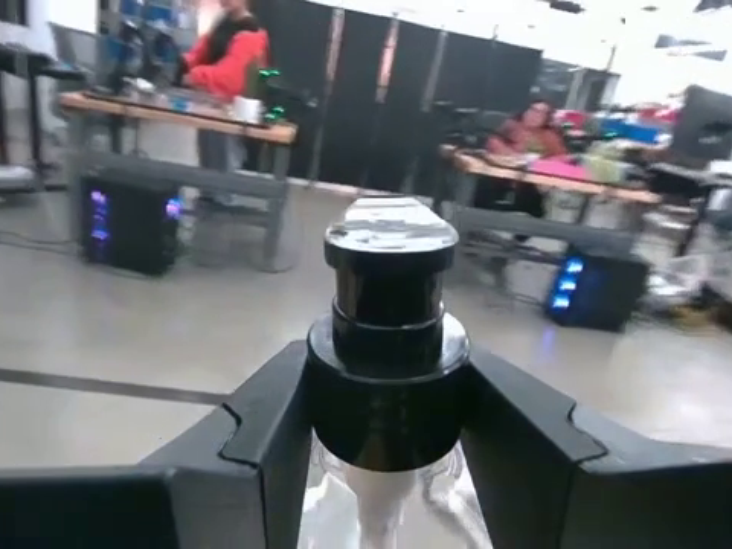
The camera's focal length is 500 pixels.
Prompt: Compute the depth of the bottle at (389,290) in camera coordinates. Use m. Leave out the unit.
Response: 0.08

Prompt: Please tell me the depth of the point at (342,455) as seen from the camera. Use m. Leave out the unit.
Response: 0.09

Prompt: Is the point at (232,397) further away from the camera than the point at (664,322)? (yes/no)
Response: no

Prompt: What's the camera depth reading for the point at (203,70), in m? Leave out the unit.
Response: 2.85

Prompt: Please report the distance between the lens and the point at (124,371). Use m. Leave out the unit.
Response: 1.90

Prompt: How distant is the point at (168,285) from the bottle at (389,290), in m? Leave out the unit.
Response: 2.75

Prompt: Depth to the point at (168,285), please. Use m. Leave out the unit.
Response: 2.62

